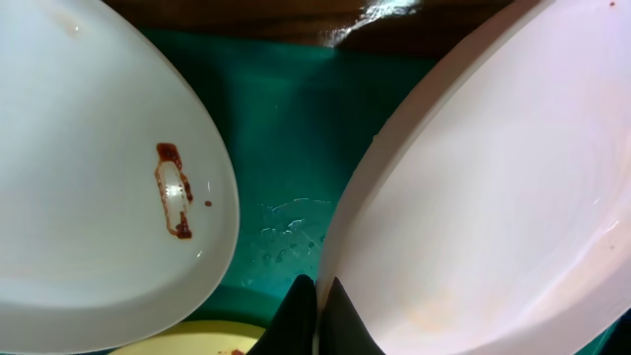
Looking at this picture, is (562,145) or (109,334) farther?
(109,334)

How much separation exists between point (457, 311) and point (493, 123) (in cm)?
6.6

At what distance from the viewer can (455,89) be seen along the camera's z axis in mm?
69

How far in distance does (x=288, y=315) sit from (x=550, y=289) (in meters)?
0.108

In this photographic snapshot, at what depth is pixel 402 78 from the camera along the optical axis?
0.147 metres

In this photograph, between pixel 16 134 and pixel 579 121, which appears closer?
pixel 579 121

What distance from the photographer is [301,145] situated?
15.8 cm

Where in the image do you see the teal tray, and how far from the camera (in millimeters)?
(285, 148), 158 millimeters

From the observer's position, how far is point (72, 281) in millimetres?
173

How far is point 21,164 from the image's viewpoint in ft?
0.482

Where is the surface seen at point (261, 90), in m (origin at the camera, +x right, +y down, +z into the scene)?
(-0.025, -0.040, 0.146)

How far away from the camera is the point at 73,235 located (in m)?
0.164

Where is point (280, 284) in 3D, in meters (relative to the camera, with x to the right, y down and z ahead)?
(-0.022, 0.063, 0.189)

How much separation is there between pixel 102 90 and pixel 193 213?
67 mm

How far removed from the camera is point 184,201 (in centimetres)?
15.8

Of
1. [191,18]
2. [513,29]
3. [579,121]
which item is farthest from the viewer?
[191,18]

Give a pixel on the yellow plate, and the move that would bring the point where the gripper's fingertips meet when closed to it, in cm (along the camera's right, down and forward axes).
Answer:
[187, 339], offset (-7.7, 6.3, 9.5)

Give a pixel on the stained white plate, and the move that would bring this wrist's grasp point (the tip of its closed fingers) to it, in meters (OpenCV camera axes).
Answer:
(89, 177), offset (-0.109, -0.034, 0.057)

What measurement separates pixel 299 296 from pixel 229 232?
0.282ft

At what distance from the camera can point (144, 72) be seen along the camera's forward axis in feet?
0.403
